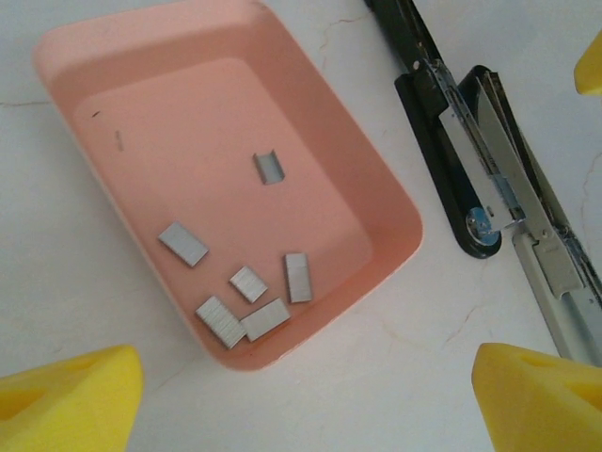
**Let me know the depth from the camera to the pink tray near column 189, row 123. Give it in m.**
0.221

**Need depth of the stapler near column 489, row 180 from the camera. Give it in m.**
0.243

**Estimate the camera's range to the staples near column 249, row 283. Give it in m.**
0.194

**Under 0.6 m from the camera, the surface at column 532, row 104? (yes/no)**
Yes.

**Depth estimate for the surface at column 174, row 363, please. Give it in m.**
0.175

